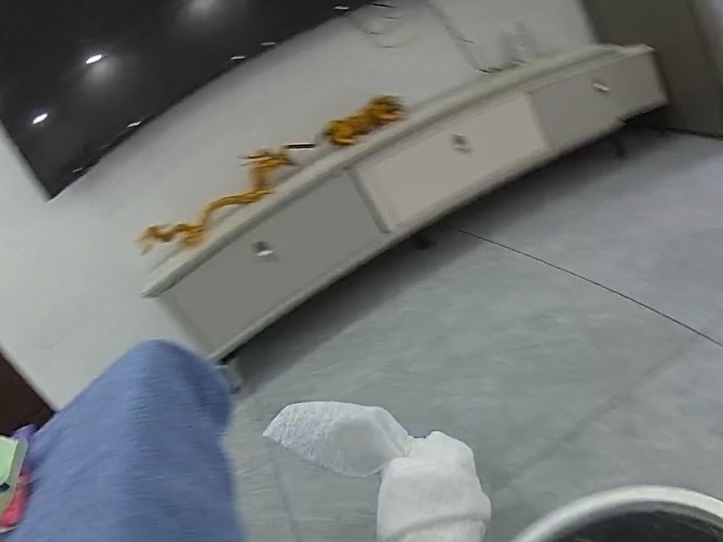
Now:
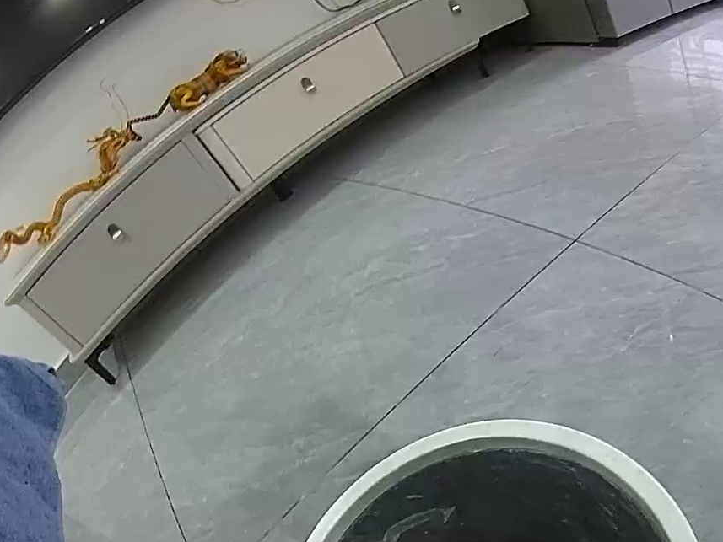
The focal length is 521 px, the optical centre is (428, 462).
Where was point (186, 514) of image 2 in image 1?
[307, 529]
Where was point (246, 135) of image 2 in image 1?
[398, 181]
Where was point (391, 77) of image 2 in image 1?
[536, 148]
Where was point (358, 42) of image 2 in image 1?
[510, 109]
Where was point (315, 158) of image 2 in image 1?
[454, 213]
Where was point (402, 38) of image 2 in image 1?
[551, 111]
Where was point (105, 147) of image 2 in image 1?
[259, 166]
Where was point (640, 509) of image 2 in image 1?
out of view
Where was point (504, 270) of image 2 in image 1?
[636, 353]
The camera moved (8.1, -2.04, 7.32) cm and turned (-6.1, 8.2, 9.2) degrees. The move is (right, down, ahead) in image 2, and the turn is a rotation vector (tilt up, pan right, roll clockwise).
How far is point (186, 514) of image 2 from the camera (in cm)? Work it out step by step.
In image 1: (307, 529)
Lens distortion: too large to triangulate
Depth ≈ 82.5 cm
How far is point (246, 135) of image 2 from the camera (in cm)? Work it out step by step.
In image 1: (398, 181)
Lens distortion: too large to triangulate
Depth ≈ 111.0 cm
